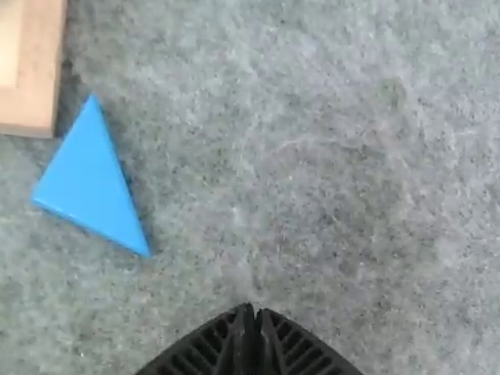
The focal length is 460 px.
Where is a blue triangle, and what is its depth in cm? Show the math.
Pixel: (91, 185)
Edge pixels: (37, 203), (123, 174)
Size in pixels = √((123 - 37)² + (203 - 174)²) = 91 px
Real size ≈ 2.4 cm
Depth = focal length · real size / size in pixels = 460 · 2.4 / 91 = 12.1 cm
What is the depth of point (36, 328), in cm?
13.0
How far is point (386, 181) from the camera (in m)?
0.175
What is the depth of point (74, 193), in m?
0.129
